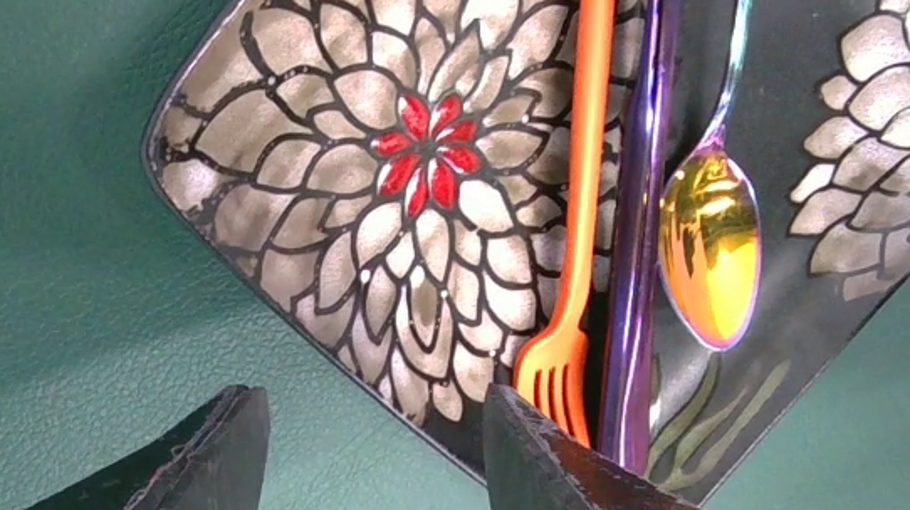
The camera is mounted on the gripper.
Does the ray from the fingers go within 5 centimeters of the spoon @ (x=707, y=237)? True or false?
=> False
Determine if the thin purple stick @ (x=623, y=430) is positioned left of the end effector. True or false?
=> False
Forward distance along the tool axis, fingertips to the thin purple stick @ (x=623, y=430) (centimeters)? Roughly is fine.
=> 2 centimeters
